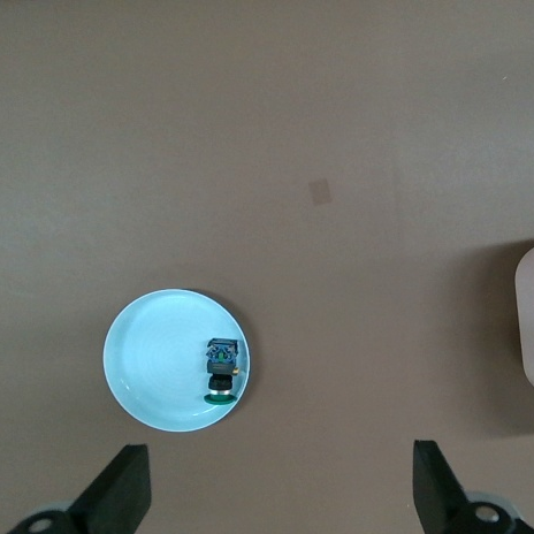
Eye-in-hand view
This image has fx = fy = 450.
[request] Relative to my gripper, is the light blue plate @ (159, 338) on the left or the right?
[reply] Left
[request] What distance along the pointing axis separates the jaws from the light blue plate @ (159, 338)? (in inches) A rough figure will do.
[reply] 16 in
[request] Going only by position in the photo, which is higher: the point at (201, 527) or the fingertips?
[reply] The fingertips
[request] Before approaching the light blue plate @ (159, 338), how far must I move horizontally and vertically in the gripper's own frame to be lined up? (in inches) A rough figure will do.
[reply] Left: 7 in / down: 2 in
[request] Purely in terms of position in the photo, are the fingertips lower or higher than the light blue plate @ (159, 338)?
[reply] Lower
